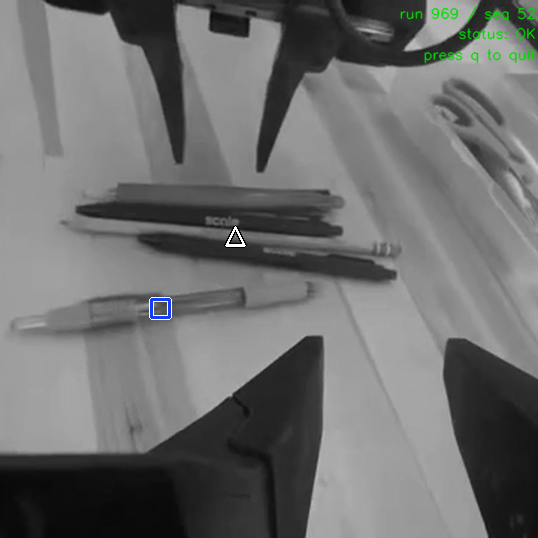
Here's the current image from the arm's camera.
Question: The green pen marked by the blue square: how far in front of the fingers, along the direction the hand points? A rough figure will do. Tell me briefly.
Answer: Approximately 109 mm.

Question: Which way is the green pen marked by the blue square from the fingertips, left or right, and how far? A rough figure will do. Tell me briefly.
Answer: 94 mm left, approximately.

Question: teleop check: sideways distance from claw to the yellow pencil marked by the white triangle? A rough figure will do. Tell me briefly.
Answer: Something like 69 mm left.

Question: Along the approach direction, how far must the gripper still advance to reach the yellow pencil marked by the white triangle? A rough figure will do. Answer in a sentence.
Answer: The yellow pencil marked by the white triangle is 163 mm ahead.

